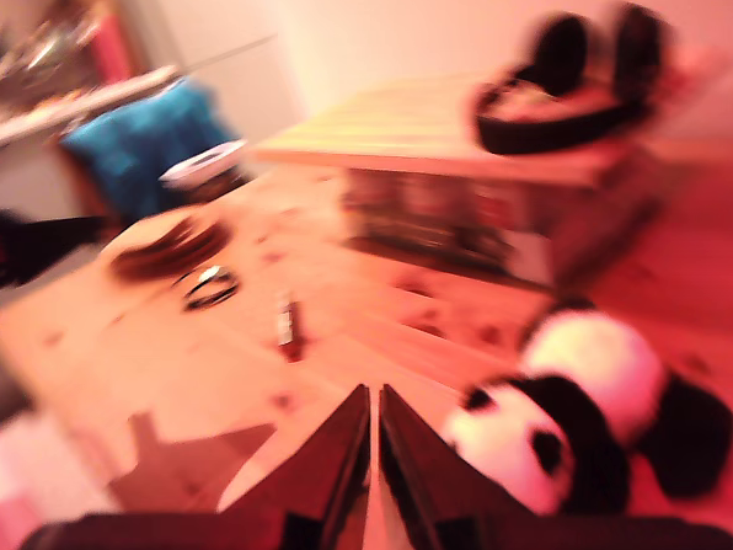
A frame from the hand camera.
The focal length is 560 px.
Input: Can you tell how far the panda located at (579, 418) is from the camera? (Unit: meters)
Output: about 0.322 meters
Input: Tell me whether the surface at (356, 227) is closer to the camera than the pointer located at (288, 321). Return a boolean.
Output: false
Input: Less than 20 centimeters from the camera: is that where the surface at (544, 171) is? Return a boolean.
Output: false
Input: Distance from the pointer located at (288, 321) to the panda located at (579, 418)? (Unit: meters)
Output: about 0.344 meters
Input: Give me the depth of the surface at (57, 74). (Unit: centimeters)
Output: about 224.1 centimeters
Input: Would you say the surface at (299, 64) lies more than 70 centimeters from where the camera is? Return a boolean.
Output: true
